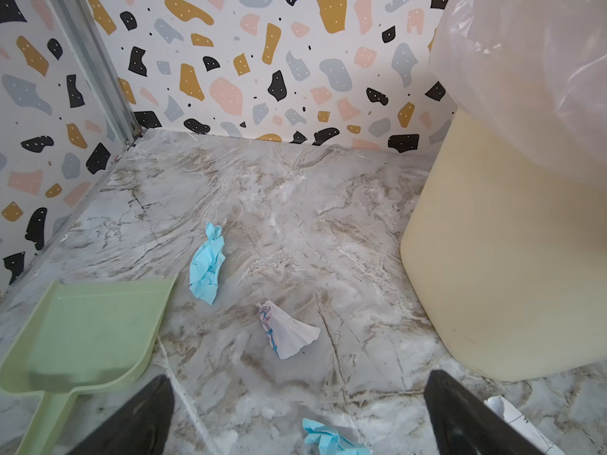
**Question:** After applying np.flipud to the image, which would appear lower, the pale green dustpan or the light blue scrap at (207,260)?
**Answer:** The light blue scrap.

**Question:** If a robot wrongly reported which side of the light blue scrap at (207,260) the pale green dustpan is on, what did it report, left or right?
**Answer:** Right.

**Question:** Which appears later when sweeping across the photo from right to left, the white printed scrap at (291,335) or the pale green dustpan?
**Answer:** The pale green dustpan.

